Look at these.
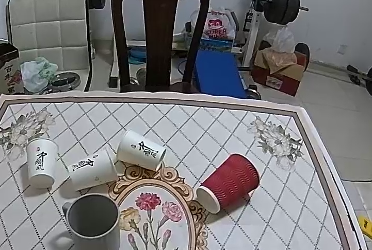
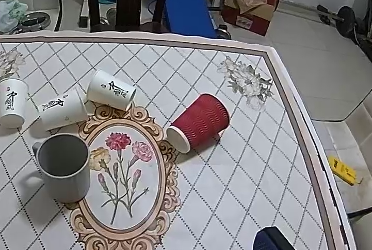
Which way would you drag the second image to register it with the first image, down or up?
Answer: down
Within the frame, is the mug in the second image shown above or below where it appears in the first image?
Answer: above
